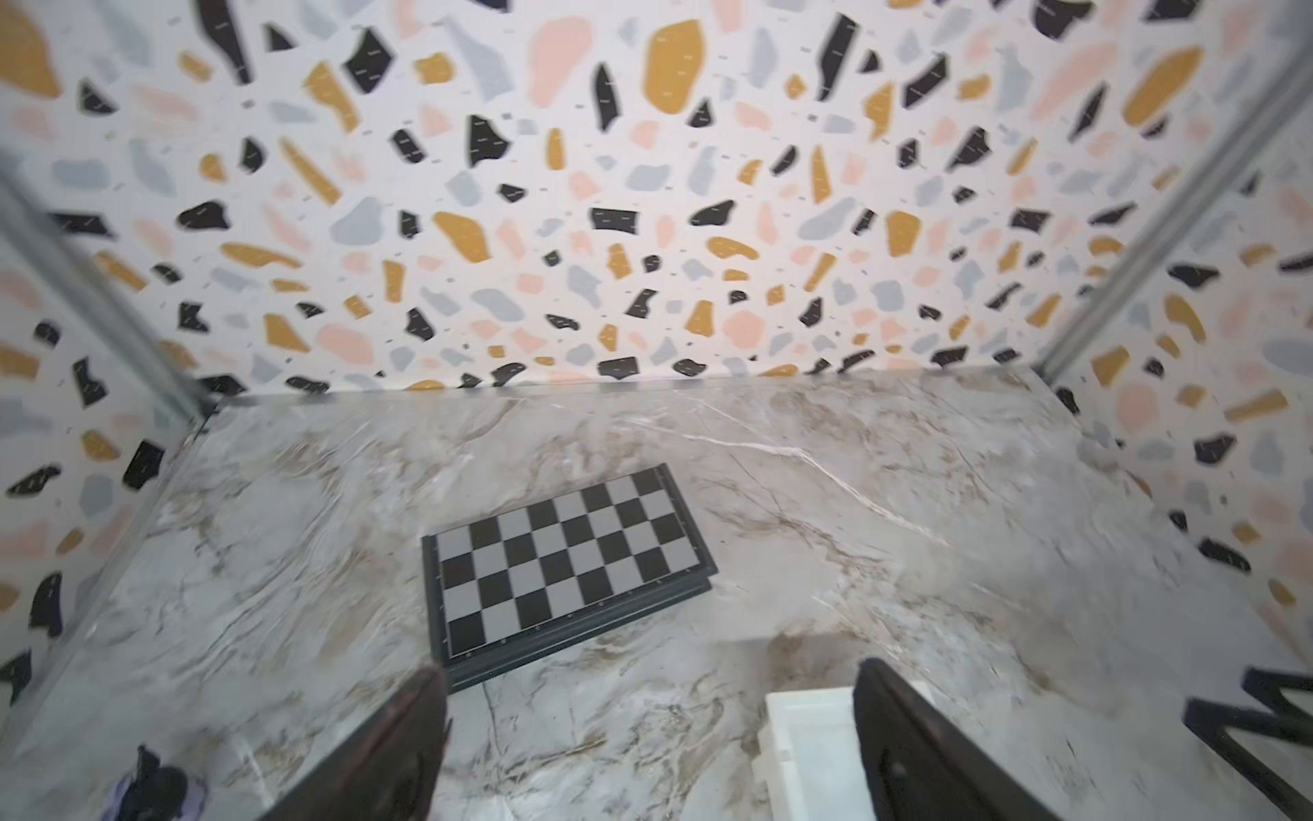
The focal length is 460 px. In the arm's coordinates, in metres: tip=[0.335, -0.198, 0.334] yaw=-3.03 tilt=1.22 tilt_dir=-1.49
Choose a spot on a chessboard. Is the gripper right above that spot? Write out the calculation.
Chessboard: pixel (554, 571)
Where the gripper would land: below the picture
Error right in the picture: about -0.058 m
Error up in the picture: about 0.163 m
Picture right, in the arm's axes = (cos(yaw), sin(yaw)) = (cos(-3.03), sin(-3.03)) = (-0.994, -0.111)
Picture up, in the arm's axes = (-sin(yaw), cos(yaw)) = (0.111, -0.994)
Move = error right * picture right + error up * picture up = -0.058 * (-0.994, -0.111) + 0.163 * (0.111, -0.994) = (0.076, -0.156) m
New position = tip + move = (0.335, -0.198) + (0.076, -0.156) = (0.411, -0.354) m
Length of the move = sqrt(0.076^2 + (-0.156)^2) = 0.174 m
Lined up (within 0.02 m)? 0.174 >= 0.02, so no
